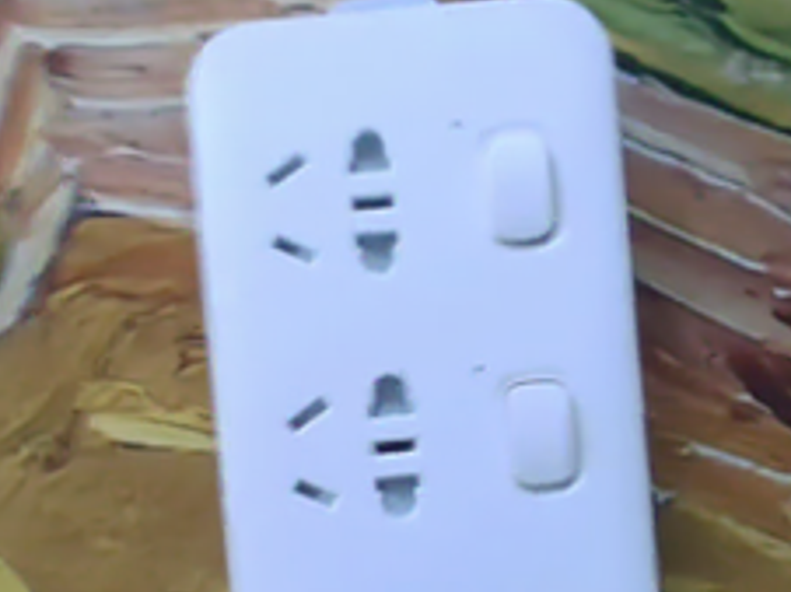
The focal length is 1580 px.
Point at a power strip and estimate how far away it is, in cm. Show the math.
Location: (407, 127)
Edge pixels: (225, 495), (644, 458)
Size in pixels = sqrt((644 - 225)**2 + (495 - 458)**2) = 421 px
Real size ~ 7.1 cm
Depth = focal length * real size / size in pixels = 1580 * 7.1 / 421 = 26.6 cm
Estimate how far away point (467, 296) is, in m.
0.264
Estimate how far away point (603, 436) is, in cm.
26.5
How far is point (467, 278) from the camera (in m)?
0.264
